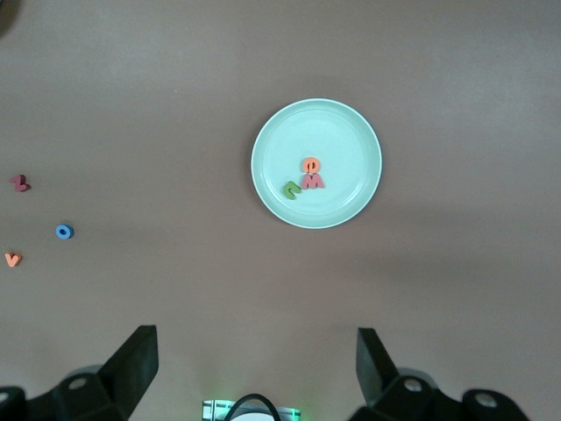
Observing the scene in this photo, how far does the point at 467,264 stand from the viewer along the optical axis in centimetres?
58.1

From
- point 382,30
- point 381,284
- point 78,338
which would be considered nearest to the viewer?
point 382,30

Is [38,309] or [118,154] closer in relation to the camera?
[118,154]

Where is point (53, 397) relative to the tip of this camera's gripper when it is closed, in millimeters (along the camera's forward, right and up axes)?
(-64, -57, 5)

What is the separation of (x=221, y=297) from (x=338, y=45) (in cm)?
45.9

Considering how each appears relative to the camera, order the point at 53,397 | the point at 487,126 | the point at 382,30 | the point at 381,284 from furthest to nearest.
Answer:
the point at 381,284 > the point at 487,126 > the point at 382,30 > the point at 53,397

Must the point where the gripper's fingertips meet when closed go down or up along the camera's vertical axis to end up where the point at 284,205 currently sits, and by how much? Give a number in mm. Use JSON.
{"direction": "up", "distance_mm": 70}

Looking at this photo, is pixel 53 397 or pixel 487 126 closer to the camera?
pixel 53 397

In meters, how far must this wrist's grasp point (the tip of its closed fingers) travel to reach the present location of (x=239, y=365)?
0.544

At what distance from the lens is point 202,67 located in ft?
1.665

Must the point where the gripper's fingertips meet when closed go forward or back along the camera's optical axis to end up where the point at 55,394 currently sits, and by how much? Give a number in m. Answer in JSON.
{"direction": "back", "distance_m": 0.063}

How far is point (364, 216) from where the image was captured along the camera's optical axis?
56.3 centimetres

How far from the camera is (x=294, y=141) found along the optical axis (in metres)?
0.529

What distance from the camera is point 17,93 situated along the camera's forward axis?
1.720 feet

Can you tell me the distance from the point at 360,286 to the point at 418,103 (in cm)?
31.6

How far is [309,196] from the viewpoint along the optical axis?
55.2 cm

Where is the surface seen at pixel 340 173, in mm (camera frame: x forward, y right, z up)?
(540, 92, 61)

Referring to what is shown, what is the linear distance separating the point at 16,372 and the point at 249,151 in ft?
2.109

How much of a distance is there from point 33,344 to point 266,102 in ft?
2.089

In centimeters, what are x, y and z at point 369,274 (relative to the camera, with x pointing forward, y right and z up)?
(59.1, 15.1, -11.0)

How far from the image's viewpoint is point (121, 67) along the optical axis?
0.510 meters

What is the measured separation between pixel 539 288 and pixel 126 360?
0.696 m

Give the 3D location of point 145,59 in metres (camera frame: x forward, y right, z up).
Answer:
(0.506, -0.207, 0.230)

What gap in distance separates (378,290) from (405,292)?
0.159 feet

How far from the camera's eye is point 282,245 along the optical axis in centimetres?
58.1

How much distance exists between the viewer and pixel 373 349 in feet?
0.416

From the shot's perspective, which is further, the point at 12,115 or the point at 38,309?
the point at 38,309
